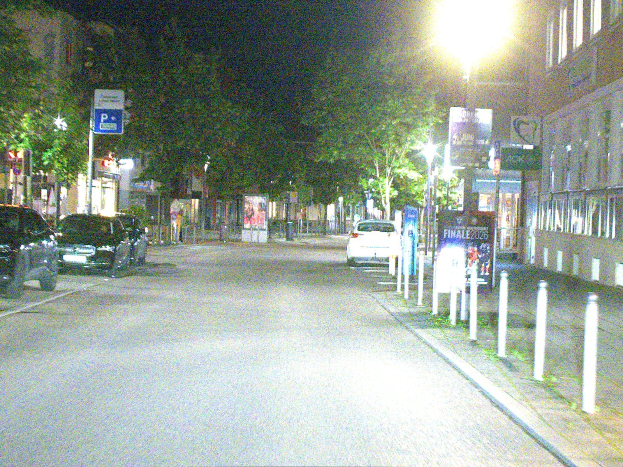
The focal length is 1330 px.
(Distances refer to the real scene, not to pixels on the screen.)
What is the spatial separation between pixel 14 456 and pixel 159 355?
600 cm

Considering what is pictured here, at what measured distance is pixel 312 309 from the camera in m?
22.1

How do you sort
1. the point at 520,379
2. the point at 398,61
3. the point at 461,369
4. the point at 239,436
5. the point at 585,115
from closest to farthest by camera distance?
the point at 239,436 → the point at 520,379 → the point at 461,369 → the point at 585,115 → the point at 398,61

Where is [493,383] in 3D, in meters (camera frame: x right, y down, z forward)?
(1.67, 1.37, 12.28)

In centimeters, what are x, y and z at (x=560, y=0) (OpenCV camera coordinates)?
(763, -709, 4088)

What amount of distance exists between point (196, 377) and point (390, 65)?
46.6m

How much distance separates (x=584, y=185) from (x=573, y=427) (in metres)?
26.3

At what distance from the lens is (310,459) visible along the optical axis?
839 centimetres

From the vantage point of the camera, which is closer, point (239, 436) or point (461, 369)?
point (239, 436)

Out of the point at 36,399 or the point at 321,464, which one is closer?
the point at 321,464

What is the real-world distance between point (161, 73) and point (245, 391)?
46611 millimetres

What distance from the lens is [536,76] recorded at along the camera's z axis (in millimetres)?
51310

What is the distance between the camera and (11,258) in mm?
18828

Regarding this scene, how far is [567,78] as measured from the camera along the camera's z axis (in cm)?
3909

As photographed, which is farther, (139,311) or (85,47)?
(85,47)

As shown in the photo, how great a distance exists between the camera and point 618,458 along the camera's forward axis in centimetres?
859

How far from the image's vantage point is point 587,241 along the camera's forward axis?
3426cm

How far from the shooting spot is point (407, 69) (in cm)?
5764

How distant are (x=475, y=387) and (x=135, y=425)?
397cm

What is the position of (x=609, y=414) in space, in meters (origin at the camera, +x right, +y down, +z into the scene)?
(2.28, 1.38, 10.28)

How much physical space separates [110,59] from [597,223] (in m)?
30.0

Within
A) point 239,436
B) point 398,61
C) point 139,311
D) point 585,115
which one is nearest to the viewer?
point 239,436

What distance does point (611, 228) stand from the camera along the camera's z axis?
30.3 metres
